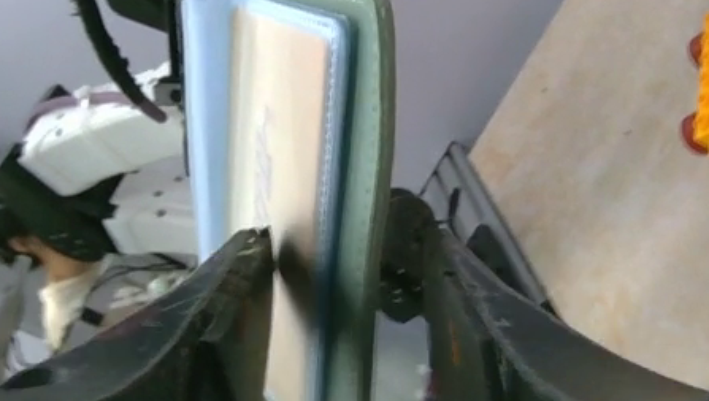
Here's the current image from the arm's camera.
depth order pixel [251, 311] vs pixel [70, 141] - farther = Pixel [70, 141].
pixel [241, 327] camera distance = 10 centimeters.
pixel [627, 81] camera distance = 55 centimeters.
